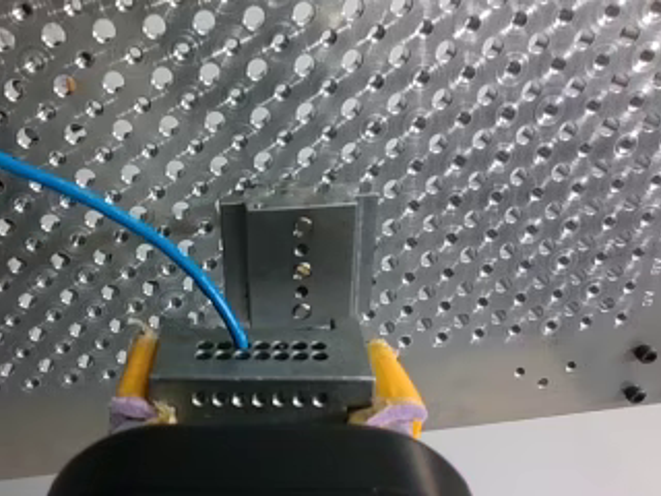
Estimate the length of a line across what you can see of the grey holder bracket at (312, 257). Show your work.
Actual size ≈ 4.3 cm
Edges: (224, 261), (372, 255)
Size in pixels = √((372 − 224)² + (261 − 255)²) = 148 px
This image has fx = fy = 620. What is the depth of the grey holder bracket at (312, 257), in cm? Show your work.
Distance = focal length × actual size ÷ size in pixels = 620 × 4.3 ÷ 148 = 18.0 cm
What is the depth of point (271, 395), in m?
0.112
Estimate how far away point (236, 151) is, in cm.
27.7
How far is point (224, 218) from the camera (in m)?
0.171
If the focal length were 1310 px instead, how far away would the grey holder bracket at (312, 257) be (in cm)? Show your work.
Distance = focal length × actual size ÷ size in pixels = 1310 × 4.3 ÷ 148 = 38.1 cm
